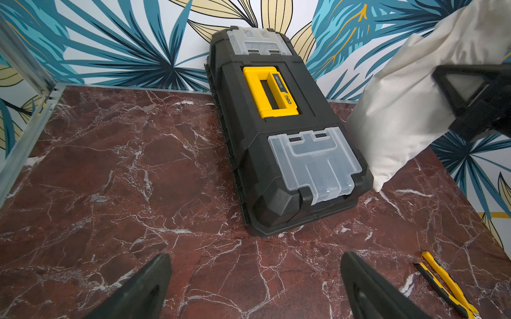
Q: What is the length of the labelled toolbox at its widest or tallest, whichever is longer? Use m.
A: 0.400
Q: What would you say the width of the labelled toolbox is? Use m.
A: 0.201
